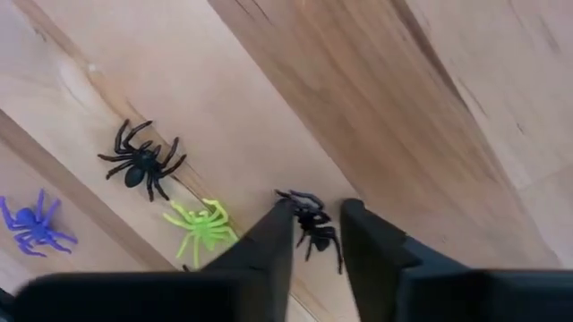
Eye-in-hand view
The black spider located at x=315, y=230 is at a depth of eleven centimetres.
The distance from the camera to the spot at pixel x=24, y=207 is thirteen centimetres.
The distance from the camera to the spot at pixel x=55, y=58 is ten centimetres.
The distance from the camera to the spot at pixel x=313, y=167 is ten centimetres.
The spot at pixel x=401, y=160 lies at roughly ten centimetres from the camera.
Seen from the camera, the spot at pixel x=72, y=174 lies at a depth of twelve centimetres.
Between the spot at pixel x=283, y=223 and the spot at pixel x=266, y=158, the one that lies farther from the camera is the spot at pixel x=266, y=158.
The black spider located at x=315, y=230 and the spot at pixel x=55, y=58 are eleven centimetres apart.
